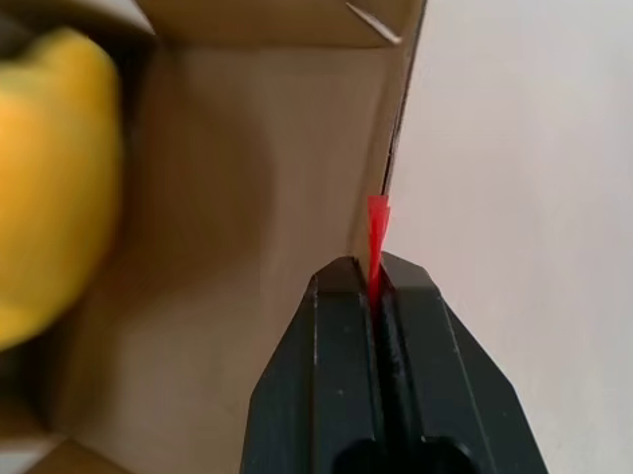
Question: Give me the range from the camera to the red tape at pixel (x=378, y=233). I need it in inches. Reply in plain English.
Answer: I'd say 3.5 inches.

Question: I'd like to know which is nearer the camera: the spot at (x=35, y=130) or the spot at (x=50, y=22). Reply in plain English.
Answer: the spot at (x=35, y=130)

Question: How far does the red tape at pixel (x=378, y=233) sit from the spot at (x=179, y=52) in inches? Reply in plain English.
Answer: It comes to 5.1 inches.

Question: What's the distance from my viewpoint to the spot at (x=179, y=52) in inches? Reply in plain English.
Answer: It's roughly 7.2 inches from the lens.

